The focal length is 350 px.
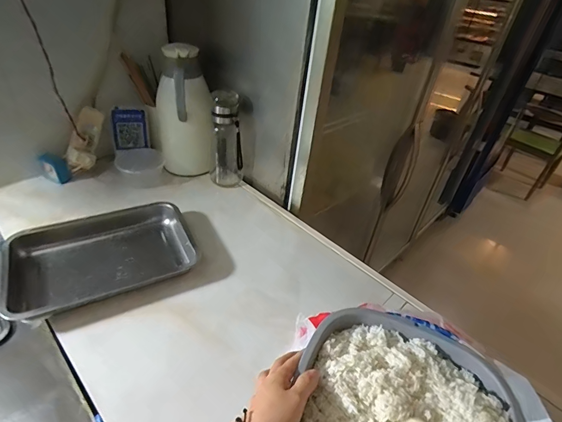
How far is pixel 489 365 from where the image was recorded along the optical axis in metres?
0.45

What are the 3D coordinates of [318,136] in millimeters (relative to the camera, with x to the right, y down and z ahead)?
(80, -159, 741)

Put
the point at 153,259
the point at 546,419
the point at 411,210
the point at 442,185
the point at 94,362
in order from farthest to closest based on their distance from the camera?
the point at 442,185, the point at 411,210, the point at 153,259, the point at 94,362, the point at 546,419

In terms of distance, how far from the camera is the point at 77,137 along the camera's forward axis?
0.81 metres

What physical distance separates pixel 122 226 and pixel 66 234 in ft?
0.32

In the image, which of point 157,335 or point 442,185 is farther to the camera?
point 442,185

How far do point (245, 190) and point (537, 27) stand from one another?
5.663 feet

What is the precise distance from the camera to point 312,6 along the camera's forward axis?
61.2cm

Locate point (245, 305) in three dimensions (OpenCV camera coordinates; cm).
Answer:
(-6.3, 16.7, 61.5)

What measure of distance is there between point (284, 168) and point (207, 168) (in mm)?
224

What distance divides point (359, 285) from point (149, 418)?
0.42m

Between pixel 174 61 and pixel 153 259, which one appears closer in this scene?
pixel 153 259

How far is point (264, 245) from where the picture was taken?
73.9 cm

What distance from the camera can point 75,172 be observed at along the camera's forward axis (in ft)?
2.74

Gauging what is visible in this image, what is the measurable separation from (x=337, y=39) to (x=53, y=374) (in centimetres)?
86.7

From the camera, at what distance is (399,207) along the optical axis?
1.70 m

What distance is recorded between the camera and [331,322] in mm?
482

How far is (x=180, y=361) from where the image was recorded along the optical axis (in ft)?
1.77

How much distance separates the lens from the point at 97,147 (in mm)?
877

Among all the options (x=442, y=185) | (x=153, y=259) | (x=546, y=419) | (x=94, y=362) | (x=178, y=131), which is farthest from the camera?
(x=442, y=185)

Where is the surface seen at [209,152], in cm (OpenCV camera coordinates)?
(-18.0, -14.8, 87.5)

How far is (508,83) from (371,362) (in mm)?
1967
